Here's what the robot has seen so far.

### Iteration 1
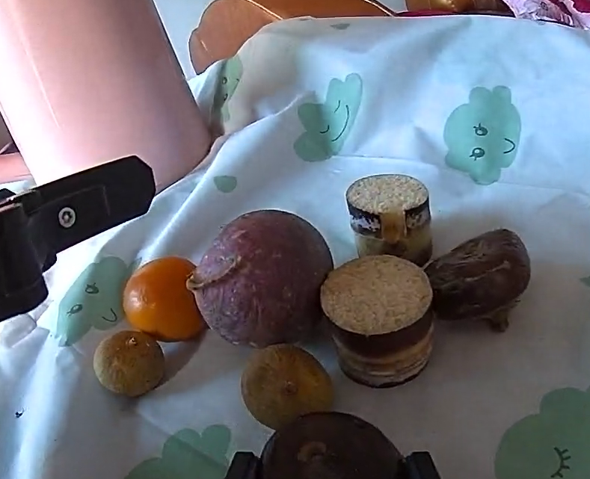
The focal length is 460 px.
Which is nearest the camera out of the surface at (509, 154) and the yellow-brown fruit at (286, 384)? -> It's the yellow-brown fruit at (286, 384).
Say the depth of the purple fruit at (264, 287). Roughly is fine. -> It's about 14 cm away.
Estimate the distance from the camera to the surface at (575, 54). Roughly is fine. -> It's about 22 cm away.
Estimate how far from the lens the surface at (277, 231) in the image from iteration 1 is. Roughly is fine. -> Looks like 14 cm.

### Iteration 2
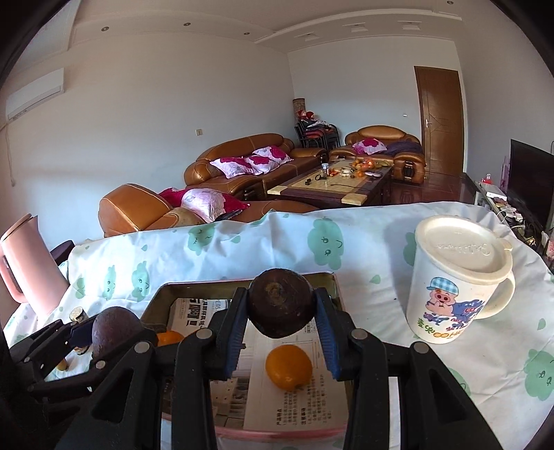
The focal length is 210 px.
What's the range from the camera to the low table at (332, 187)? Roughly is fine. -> Around 154 cm.
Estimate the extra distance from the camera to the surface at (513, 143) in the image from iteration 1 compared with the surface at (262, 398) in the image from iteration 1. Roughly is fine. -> About 10 cm further away.
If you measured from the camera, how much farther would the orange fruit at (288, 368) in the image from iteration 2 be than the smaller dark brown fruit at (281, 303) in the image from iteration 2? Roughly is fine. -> My estimate is 3 cm.
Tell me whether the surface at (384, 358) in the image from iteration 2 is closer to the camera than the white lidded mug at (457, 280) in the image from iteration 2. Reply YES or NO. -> YES
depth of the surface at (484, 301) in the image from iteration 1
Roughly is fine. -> 13 cm or so.
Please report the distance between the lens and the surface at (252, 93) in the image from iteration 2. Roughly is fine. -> It's about 306 cm away.
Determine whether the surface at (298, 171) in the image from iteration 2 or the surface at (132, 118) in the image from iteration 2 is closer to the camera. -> The nearer one is the surface at (132, 118) in the image from iteration 2.
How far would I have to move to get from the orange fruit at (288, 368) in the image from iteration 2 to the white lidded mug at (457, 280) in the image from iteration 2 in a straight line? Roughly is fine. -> I get 14 cm.
